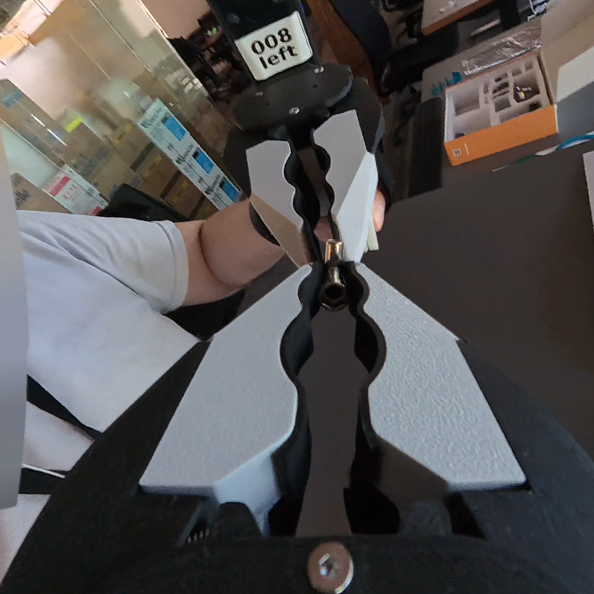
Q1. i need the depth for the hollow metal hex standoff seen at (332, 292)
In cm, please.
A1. It's roughly 13.3 cm from the lens.

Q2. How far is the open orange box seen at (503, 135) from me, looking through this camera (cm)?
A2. The depth is 101.4 cm.

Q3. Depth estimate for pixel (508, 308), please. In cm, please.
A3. Maybe 25.6 cm.

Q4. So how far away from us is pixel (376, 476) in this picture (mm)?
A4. Roughly 72 mm from the viewpoint.

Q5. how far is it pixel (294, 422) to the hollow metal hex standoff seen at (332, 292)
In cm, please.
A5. The distance is about 6.5 cm.

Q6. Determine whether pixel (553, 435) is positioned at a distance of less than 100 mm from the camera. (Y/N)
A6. Y

